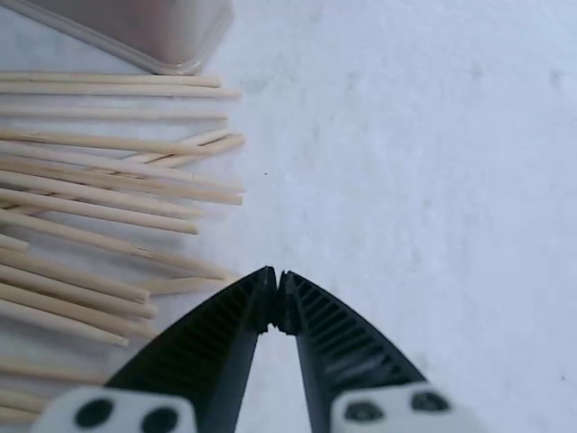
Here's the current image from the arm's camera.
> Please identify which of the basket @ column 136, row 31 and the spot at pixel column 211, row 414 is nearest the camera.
spot at pixel column 211, row 414
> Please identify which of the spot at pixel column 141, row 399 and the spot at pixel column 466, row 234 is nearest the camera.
spot at pixel column 141, row 399
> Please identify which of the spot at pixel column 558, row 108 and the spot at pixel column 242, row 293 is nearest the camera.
spot at pixel column 242, row 293
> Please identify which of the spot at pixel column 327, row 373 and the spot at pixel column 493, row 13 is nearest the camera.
spot at pixel column 327, row 373
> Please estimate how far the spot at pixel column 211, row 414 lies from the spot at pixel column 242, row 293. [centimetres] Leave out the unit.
4.7
